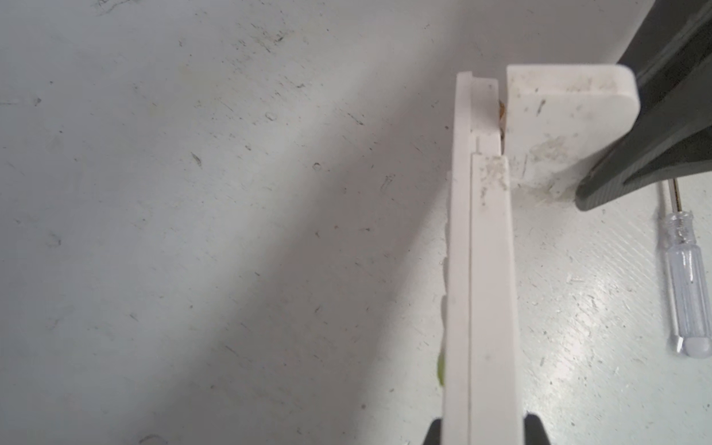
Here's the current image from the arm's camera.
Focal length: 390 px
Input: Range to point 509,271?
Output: 0.073 meters
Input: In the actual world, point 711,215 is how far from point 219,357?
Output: 0.274 meters
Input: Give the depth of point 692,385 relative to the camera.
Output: 0.166 meters
